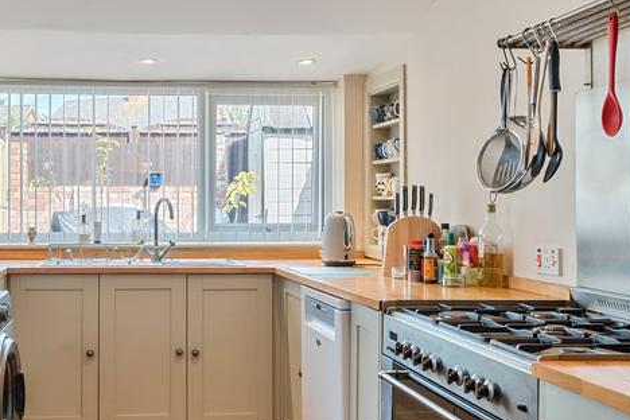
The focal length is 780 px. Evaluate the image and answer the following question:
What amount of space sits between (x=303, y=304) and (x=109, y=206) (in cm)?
177

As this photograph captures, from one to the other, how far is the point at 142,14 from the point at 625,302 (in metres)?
2.28

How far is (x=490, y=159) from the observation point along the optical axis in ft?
9.36

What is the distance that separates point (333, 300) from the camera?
9.12ft

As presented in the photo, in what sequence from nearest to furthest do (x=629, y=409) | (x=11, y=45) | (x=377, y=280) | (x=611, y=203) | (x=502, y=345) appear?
(x=629, y=409) → (x=502, y=345) → (x=611, y=203) → (x=377, y=280) → (x=11, y=45)

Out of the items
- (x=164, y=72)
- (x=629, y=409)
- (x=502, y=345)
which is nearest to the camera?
(x=629, y=409)

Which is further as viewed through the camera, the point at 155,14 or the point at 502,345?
the point at 155,14

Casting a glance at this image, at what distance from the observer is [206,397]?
3.71m

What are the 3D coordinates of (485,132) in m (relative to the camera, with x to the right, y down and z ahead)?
(0.63, -0.30, 3.10)

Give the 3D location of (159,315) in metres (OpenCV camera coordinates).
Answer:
(-0.75, 0.51, 3.66)

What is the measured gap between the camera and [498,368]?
1.78 metres

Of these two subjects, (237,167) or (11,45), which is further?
(237,167)

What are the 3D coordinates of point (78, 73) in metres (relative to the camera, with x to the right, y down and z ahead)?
(-1.35, -0.78, 4.28)

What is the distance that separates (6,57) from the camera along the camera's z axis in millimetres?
3879

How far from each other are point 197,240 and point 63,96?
116 cm

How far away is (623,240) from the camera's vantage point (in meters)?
2.35

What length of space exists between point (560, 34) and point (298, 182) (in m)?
2.43

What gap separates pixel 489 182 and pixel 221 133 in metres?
2.17

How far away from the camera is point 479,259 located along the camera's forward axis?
294cm

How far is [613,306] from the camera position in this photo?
2.39 m

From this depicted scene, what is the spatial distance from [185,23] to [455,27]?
3.94 ft

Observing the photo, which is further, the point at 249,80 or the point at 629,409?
the point at 249,80

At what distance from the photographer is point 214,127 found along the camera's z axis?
461 centimetres
